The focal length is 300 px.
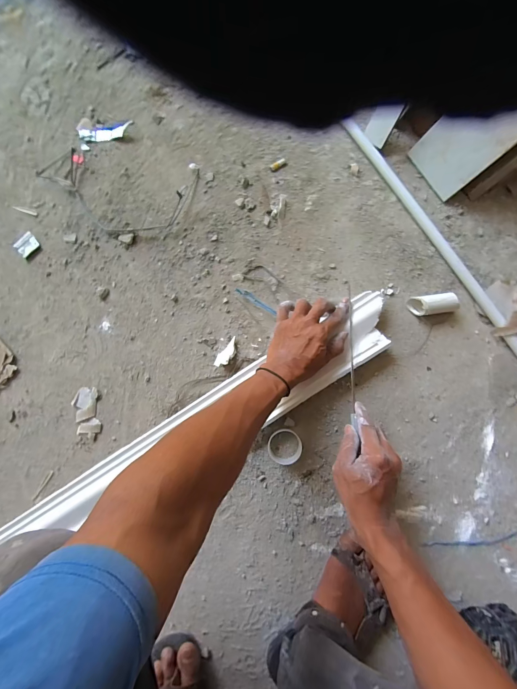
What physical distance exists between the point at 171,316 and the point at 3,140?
0.507 metres

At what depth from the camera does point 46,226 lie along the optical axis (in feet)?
1.875

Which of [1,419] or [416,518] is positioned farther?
[1,419]

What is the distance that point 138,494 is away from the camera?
214 mm

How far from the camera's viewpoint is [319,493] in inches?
19.67

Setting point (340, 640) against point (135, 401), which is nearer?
point (340, 640)

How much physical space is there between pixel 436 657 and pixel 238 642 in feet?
1.119

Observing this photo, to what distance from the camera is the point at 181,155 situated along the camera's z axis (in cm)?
56.8

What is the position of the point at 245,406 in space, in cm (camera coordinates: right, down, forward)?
(-1.5, 7.2, 34.5)

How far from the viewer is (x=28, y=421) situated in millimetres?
537

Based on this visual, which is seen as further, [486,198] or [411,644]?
[486,198]

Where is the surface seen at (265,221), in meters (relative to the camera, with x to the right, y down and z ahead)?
(0.013, -0.226, 0.542)

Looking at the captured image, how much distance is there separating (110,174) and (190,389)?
0.445m

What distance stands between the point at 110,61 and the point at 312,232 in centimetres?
57.4

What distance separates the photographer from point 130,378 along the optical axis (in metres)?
0.533

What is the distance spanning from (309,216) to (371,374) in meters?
0.304

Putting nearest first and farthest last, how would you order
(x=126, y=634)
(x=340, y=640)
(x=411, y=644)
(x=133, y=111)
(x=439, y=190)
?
(x=126, y=634), (x=411, y=644), (x=340, y=640), (x=439, y=190), (x=133, y=111)

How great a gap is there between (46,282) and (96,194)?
0.638 feet

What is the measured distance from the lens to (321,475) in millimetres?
502

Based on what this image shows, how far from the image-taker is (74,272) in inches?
22.08

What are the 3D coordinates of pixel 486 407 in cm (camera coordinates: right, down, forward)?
(38.1, 10.5, 49.6)

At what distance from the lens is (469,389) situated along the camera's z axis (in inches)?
19.80

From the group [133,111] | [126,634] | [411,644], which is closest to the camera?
[126,634]
